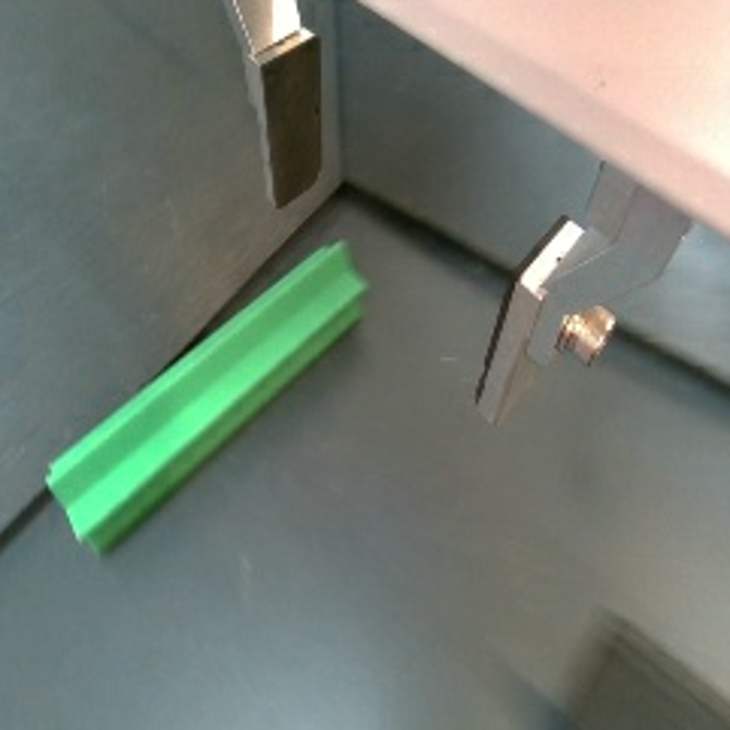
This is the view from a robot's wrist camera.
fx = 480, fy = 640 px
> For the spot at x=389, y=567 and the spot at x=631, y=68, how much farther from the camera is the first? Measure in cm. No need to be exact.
Roughly 13cm
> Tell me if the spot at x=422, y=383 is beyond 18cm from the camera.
Yes
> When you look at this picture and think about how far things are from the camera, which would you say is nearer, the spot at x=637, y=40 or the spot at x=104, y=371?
The spot at x=637, y=40
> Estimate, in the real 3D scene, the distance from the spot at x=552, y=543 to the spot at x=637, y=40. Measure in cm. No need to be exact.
Roughly 16cm
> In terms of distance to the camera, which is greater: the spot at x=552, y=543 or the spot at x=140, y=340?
The spot at x=140, y=340
